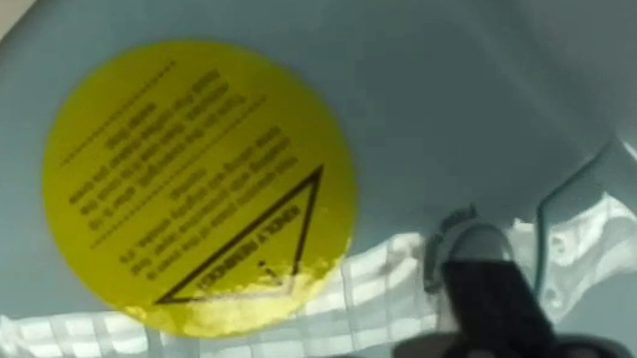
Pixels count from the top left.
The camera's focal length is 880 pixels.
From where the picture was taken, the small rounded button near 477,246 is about 0.179 meters away.
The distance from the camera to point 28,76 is 0.173 meters.
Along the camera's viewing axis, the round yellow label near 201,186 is 0.179 meters out.
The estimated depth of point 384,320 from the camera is 0.188 meters.
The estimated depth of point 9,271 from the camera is 0.187 meters.
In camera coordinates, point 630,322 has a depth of 0.187 meters.
